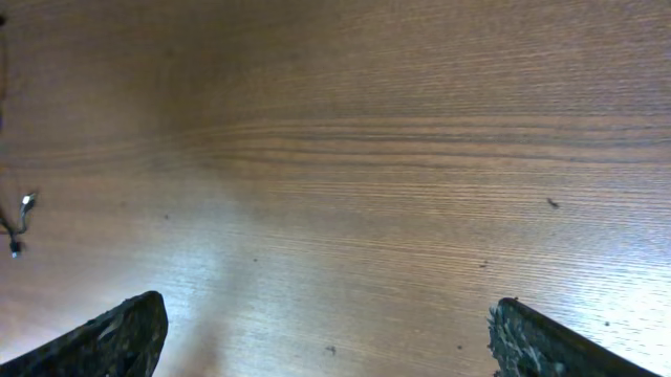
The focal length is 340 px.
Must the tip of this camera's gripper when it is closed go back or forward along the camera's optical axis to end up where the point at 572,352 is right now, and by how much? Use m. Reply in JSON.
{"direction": "back", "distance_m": 0.030}

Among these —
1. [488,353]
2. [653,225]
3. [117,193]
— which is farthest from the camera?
[117,193]

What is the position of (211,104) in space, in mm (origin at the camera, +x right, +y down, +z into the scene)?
(-113, -78, 315)

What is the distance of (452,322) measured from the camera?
0.885 feet

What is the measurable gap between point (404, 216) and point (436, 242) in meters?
0.031

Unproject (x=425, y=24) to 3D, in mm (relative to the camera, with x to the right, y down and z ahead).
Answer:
(64, -113, 234)

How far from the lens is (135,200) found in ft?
1.253

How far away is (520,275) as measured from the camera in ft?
0.797

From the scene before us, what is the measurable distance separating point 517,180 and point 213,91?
0.863ft

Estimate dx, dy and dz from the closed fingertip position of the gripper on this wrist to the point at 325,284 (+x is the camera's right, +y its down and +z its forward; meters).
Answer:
(-0.006, 0.052, 0.213)

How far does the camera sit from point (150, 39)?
12.90 inches

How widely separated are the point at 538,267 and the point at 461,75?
0.144 m

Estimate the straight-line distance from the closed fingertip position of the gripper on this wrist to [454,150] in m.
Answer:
0.183

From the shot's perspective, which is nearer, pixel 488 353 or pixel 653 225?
pixel 653 225

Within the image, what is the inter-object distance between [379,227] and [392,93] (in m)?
0.105

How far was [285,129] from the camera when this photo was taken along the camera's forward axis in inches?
11.47

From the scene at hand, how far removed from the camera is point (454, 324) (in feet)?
0.884

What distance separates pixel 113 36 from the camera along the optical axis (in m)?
0.345

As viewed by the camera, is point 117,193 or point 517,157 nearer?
point 517,157

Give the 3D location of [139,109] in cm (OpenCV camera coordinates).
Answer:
(-20.0, -8.2, 35.1)

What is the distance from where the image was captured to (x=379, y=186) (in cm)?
27.0

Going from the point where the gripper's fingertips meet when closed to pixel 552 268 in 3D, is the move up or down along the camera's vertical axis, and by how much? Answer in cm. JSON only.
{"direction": "down", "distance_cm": 2.1}

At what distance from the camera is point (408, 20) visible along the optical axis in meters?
0.237

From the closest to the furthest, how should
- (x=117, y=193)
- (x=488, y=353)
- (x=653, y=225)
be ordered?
(x=653, y=225) < (x=488, y=353) < (x=117, y=193)

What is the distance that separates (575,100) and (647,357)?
6.97 inches

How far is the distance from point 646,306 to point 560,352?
221 millimetres
